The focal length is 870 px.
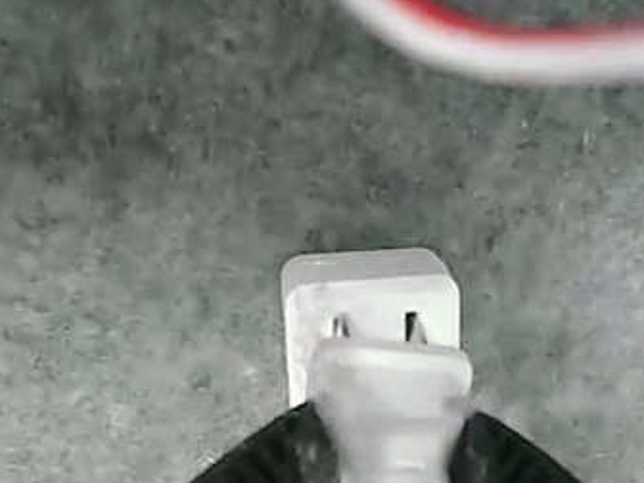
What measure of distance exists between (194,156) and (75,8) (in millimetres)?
31

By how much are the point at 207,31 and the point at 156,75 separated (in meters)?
0.01

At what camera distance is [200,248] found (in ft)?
0.55

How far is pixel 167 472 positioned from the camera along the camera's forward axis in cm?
18.2

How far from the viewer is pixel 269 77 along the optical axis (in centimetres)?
15.9

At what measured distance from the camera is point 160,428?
0.586 ft

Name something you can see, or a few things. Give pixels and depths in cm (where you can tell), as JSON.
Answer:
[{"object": "square socket", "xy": [365, 311]}, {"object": "two-prong plug", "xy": [390, 411], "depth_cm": 11.7}]

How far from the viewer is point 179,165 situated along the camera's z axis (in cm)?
16.2

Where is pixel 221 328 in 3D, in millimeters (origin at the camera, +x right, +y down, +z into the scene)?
(-19, 17, 173)

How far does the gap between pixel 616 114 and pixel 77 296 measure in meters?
0.11

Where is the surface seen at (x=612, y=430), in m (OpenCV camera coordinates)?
(0.066, 0.043, 0.194)

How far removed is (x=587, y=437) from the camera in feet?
0.64

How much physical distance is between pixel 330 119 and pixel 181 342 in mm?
52

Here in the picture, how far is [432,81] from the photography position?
0.535ft

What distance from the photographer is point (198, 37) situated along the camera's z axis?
156mm
